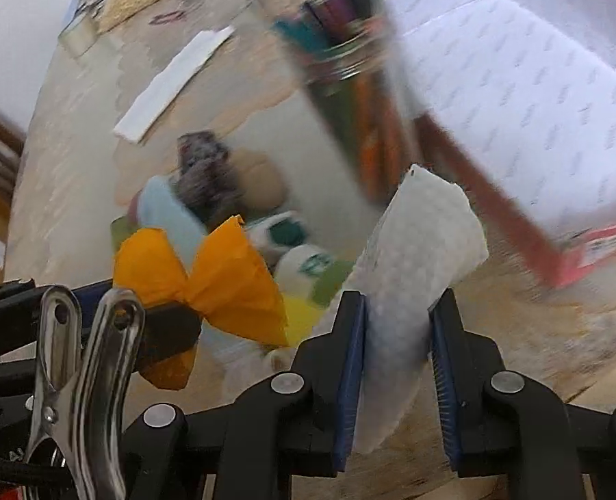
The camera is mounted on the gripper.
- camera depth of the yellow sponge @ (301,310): 0.20m.
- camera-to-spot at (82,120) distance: 0.57m.
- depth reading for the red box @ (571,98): 0.25m.
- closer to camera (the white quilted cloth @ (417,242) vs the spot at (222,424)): The spot at (222,424).
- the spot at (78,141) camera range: 0.54m.
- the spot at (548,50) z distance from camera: 0.28m.
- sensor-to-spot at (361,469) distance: 0.22m.
